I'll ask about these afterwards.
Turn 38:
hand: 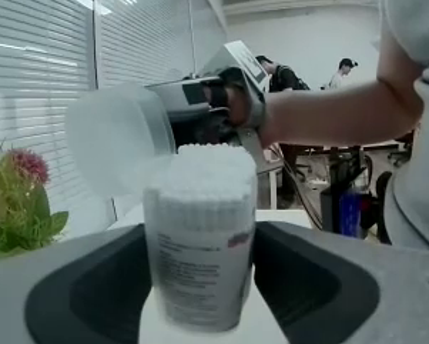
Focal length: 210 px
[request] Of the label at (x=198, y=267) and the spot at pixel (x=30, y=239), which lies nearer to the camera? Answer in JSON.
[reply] {"result": "label at (x=198, y=267)"}
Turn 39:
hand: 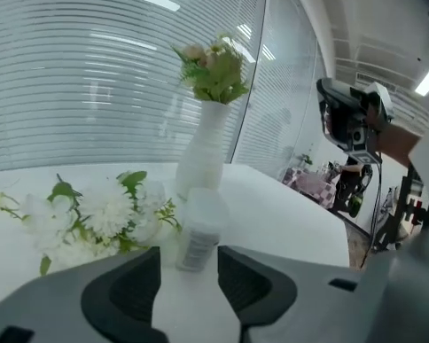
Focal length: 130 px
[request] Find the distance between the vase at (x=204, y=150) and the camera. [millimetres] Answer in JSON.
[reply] {"result_mm": 252}
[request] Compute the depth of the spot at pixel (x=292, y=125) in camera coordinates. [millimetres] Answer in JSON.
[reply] {"result_mm": 1258}
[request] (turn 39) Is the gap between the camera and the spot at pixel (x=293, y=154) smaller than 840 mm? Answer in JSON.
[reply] {"result": false}
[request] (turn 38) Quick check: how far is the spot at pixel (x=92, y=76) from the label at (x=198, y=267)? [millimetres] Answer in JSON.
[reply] {"result_mm": 721}
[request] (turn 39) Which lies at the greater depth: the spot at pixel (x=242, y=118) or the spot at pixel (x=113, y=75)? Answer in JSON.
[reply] {"result": "spot at pixel (x=242, y=118)"}
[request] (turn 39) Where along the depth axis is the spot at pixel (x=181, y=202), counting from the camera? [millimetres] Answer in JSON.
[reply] {"result_mm": 286}
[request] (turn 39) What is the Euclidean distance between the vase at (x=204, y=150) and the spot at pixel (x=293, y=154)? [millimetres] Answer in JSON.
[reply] {"result_mm": 1797}
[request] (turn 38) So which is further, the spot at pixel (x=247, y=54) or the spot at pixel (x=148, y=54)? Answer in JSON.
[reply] {"result": "spot at pixel (x=148, y=54)"}
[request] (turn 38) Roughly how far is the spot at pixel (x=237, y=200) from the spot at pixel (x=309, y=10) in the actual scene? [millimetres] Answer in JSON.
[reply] {"result_mm": 4927}
